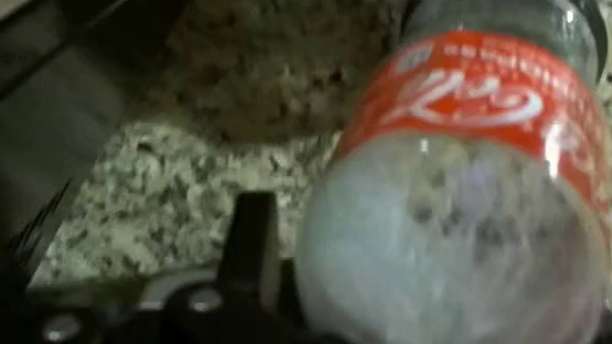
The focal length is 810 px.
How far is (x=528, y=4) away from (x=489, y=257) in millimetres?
109

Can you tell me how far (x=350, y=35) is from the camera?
1.087 ft

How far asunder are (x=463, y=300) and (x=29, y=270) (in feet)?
1.062

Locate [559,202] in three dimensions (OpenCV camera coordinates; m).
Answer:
(0.053, 0.006, 0.167)

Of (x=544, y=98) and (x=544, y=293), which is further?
(x=544, y=98)

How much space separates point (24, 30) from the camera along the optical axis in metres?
0.164

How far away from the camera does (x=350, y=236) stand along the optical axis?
17.1cm

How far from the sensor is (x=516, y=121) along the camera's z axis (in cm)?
17.9

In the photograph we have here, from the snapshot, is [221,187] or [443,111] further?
[221,187]

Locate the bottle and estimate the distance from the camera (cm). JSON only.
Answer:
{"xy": [476, 98], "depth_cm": 18.4}

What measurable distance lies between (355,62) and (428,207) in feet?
0.600

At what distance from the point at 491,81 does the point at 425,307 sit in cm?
6.4

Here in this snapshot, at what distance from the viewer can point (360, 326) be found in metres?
0.162

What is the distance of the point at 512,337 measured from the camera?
6.13 inches

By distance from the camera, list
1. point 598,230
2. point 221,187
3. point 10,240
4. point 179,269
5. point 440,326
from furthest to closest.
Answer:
point 179,269, point 221,187, point 10,240, point 598,230, point 440,326

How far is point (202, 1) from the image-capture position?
1.114ft

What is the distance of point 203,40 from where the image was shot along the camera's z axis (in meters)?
0.350

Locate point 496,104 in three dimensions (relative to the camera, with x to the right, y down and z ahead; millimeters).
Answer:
(44, -16, 183)
